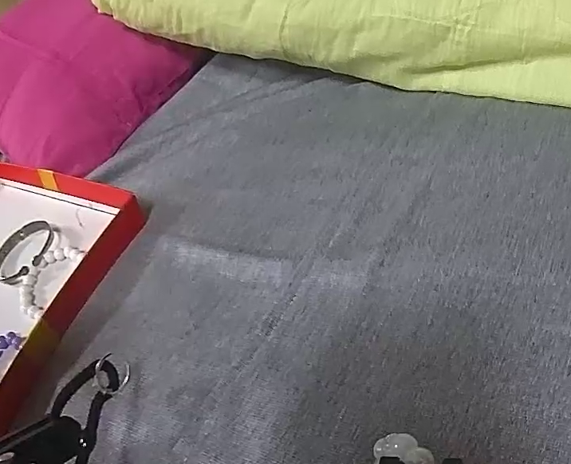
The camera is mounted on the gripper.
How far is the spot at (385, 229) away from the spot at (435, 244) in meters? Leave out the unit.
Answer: 0.033
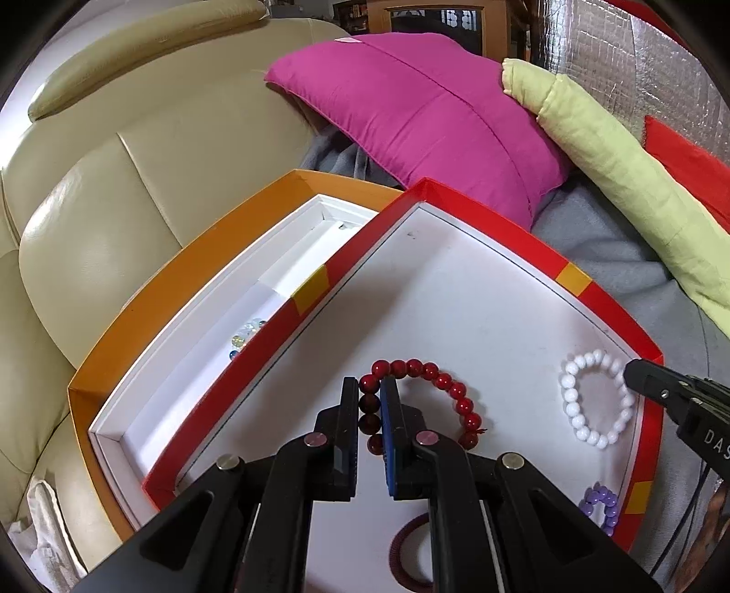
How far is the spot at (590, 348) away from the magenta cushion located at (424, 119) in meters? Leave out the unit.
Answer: 0.256
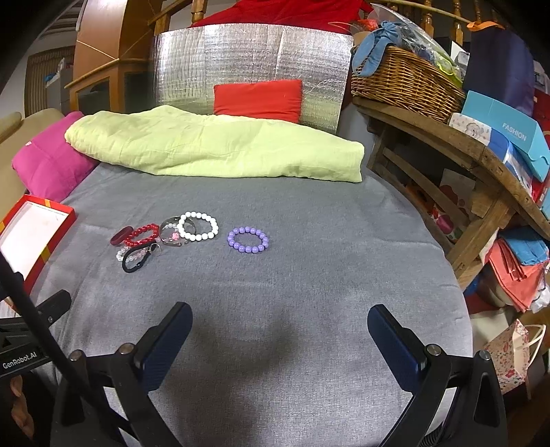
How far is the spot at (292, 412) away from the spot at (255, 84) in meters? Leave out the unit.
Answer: 1.091
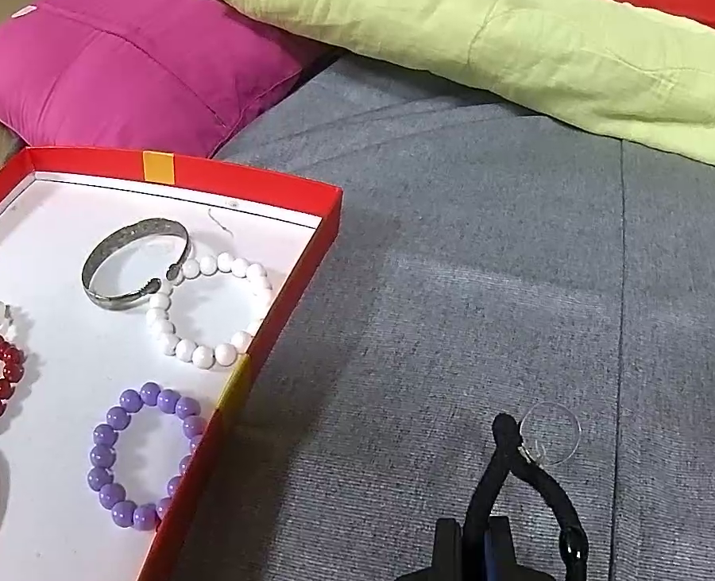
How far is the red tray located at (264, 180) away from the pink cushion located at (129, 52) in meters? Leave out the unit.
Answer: 0.250
